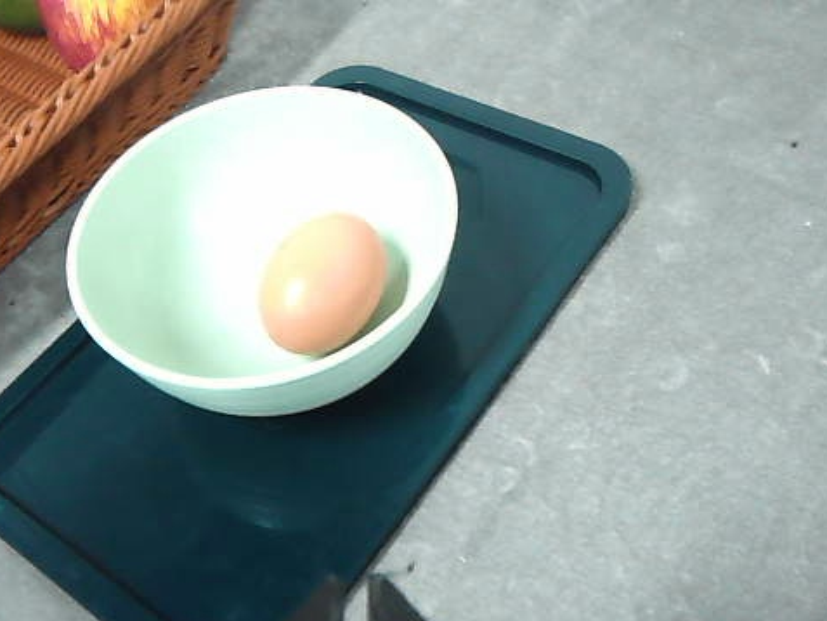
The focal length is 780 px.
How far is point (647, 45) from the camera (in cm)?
36.8
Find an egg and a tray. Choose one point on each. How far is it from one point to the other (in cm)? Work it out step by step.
Egg: at (323, 283), depth ~ 27.0 cm
Tray: at (201, 540), depth ~ 27.5 cm
Difference across the image ~ 9.9 cm
Depth difference = 27.5 - 27.0 = 0.5 cm
Straight-line distance = sqrt(difference across the image**2 + depth difference**2) = sqrt(9.9**2 + 0.5**2) = 9.9 cm
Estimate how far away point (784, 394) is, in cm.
27.3
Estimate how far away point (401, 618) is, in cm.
10.8
